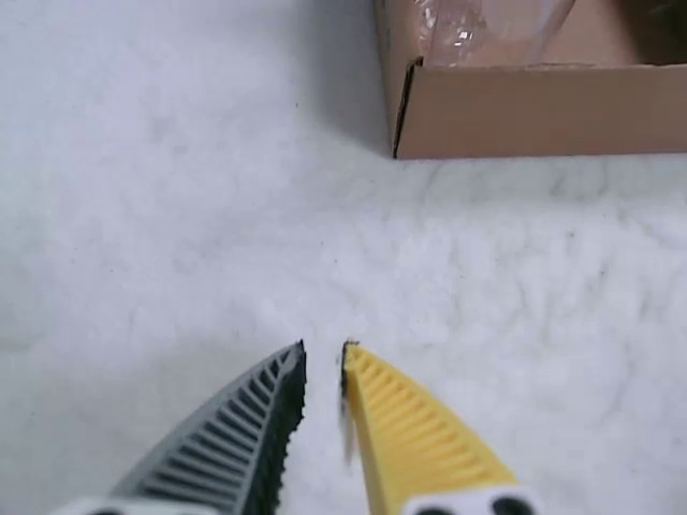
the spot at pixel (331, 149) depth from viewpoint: 240 mm
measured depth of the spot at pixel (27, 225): 219 mm
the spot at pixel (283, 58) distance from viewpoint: 261 mm
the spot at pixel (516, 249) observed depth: 228 mm
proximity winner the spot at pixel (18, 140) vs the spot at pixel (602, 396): the spot at pixel (602, 396)
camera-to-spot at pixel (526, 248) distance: 228 mm
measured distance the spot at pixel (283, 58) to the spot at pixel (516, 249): 156 mm
